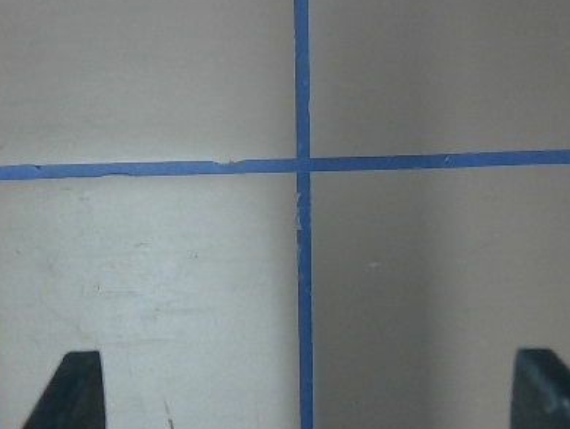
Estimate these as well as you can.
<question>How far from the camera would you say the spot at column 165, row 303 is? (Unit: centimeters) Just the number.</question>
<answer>48.2</answer>
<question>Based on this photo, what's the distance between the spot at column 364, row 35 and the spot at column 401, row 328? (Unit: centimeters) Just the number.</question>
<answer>20.8</answer>
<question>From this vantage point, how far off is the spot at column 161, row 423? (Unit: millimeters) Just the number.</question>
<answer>491</answer>
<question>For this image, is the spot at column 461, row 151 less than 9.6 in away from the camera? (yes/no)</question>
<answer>No.</answer>
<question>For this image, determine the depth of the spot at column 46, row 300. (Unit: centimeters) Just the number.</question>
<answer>47.9</answer>
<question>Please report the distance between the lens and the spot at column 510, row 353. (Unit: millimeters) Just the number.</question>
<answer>495</answer>
